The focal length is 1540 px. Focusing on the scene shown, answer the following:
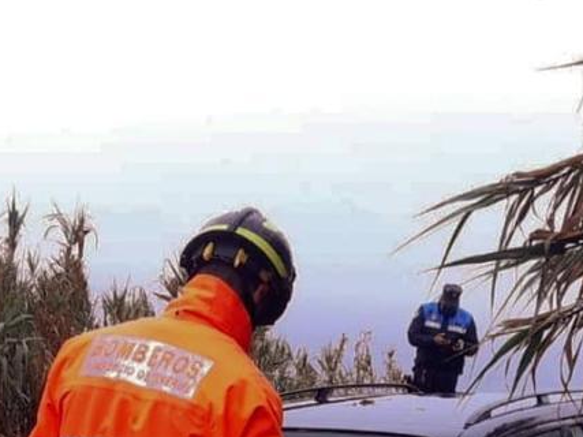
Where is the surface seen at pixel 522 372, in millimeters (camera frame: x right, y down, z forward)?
(929, 619, 6264)

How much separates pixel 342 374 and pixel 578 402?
21.3 feet

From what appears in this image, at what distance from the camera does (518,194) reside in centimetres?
665

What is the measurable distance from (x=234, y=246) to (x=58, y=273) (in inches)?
397

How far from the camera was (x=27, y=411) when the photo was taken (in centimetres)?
1289

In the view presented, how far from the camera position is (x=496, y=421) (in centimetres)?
547

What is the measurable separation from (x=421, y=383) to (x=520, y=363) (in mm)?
7265

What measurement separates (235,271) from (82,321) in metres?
10.1

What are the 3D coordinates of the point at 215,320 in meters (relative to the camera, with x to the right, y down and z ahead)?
(-0.17, 0.22, 3.34)

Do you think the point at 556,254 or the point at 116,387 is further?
the point at 556,254

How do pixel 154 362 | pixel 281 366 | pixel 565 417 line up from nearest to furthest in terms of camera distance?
pixel 154 362 → pixel 565 417 → pixel 281 366

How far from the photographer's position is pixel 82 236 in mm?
13397

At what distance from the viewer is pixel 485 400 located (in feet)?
19.0

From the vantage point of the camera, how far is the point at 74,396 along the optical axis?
11.2 feet

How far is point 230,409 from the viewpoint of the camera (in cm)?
315

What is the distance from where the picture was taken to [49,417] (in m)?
3.53

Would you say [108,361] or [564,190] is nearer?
[108,361]

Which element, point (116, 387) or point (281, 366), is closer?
point (116, 387)

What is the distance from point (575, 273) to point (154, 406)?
3.41 m

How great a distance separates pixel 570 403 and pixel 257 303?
299cm

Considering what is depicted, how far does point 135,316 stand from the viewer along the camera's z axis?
12.8 metres

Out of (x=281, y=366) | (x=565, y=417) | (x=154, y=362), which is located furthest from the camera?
(x=281, y=366)

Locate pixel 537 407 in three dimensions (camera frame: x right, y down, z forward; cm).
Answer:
(92, 71, 585)
